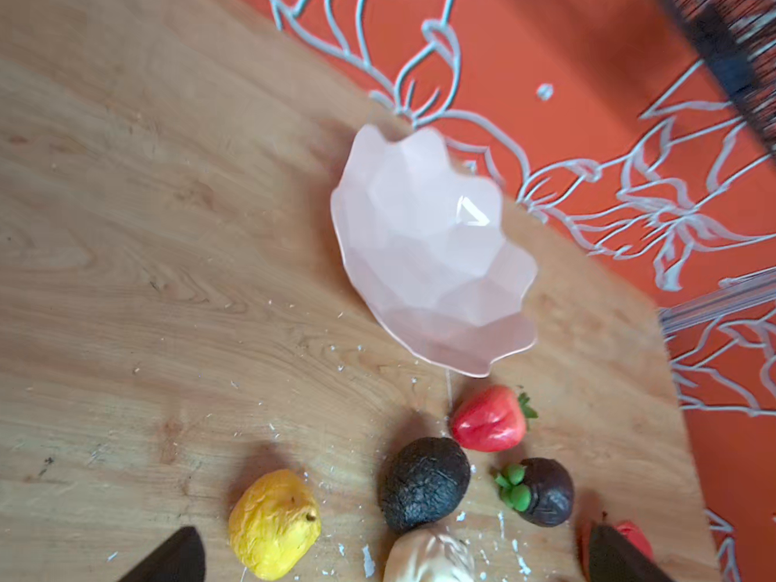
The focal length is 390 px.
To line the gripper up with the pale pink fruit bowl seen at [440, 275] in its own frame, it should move 5.7 centimetres right and 6.6 centimetres down.
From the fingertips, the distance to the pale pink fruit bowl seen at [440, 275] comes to 36.8 centimetres.
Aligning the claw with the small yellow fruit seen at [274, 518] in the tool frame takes 6.8 centimetres left and 10.9 centimetres down.
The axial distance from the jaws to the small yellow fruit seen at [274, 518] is 9.3 centimetres.
